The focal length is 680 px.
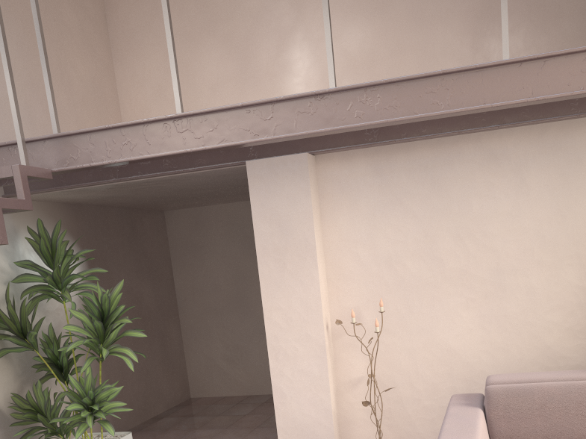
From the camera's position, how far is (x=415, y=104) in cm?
367

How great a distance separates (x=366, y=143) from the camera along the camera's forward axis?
444cm

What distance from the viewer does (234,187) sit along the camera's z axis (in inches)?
231

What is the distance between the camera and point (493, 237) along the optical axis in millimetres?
4207

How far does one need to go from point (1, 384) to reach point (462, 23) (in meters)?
4.57

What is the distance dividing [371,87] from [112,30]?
401 centimetres

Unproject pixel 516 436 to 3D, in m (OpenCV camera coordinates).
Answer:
(1.07, 1.01, 3.06)

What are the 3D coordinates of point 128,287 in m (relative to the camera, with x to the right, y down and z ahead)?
(-1.56, 0.64, 6.56)

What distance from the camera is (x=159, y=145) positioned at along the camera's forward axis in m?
4.08

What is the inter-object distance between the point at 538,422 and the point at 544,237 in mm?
1392

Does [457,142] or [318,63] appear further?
[318,63]

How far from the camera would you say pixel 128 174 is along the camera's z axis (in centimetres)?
491

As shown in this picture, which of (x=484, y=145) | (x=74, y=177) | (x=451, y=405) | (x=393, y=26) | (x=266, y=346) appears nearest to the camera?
(x=451, y=405)

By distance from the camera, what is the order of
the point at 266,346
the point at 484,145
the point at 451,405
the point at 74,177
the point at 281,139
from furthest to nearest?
the point at 266,346 → the point at 74,177 → the point at 484,145 → the point at 281,139 → the point at 451,405

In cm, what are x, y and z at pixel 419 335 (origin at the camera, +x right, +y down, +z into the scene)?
(81, 73, 432)

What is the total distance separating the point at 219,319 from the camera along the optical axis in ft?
24.0

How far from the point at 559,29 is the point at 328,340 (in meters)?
3.27

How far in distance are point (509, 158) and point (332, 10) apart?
2758mm

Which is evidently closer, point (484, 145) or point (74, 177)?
point (484, 145)

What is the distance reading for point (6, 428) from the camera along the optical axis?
468 centimetres

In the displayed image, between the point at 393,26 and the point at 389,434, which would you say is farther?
the point at 393,26

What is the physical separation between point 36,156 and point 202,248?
10.5 feet

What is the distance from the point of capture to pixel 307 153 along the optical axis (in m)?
4.37
